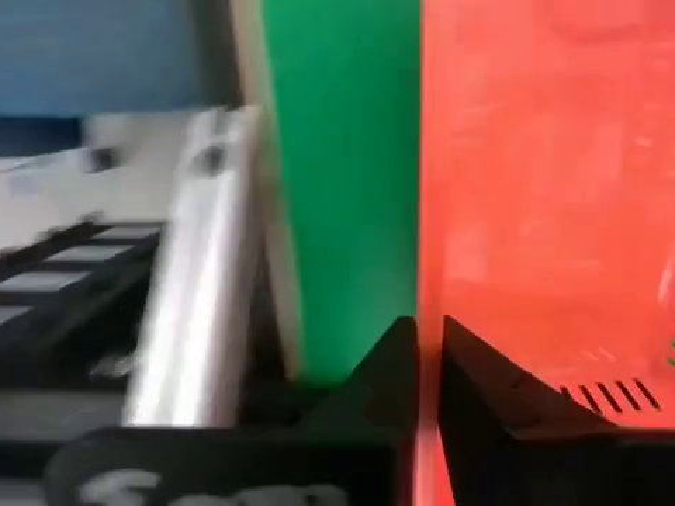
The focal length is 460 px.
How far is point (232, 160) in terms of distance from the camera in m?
0.14

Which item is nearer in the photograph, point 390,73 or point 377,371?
point 377,371

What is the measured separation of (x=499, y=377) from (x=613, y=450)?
3.6cm

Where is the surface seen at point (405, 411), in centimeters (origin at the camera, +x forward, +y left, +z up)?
(6.2, -0.9, -2.2)

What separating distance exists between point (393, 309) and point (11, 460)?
0.20 metres

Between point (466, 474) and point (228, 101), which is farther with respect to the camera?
point (228, 101)

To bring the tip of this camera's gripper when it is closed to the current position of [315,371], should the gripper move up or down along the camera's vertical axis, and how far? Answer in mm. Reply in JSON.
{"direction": "down", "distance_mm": 27}

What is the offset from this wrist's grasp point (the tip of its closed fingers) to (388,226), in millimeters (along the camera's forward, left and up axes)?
(46, 2, 28)

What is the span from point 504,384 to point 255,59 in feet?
0.40

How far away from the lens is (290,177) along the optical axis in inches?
6.10

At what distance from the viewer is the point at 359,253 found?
0.523ft

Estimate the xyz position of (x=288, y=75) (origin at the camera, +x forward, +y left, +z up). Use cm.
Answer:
(14.3, 1.5, 5.5)

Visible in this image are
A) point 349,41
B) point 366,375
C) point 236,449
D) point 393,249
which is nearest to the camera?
point 236,449

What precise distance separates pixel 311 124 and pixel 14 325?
0.19 m

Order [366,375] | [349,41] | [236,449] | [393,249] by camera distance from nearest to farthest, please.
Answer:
1. [236,449]
2. [366,375]
3. [349,41]
4. [393,249]

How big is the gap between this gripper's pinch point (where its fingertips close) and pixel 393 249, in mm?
53

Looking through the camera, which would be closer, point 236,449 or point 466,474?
point 236,449

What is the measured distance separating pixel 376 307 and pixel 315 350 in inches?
1.21

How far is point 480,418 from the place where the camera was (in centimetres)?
6.5

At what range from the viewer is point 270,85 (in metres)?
0.14

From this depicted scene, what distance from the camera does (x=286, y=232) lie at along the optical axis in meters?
0.16

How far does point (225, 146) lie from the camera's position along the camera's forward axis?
0.15m

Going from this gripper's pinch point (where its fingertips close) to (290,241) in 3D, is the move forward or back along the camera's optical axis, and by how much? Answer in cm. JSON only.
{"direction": "forward", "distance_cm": 5.6}

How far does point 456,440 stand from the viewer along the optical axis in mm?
78

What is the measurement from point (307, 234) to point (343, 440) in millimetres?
129

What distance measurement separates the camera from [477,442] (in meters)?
0.07

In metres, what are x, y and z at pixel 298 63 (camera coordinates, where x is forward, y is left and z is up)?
(0.141, 0.012, 0.058)
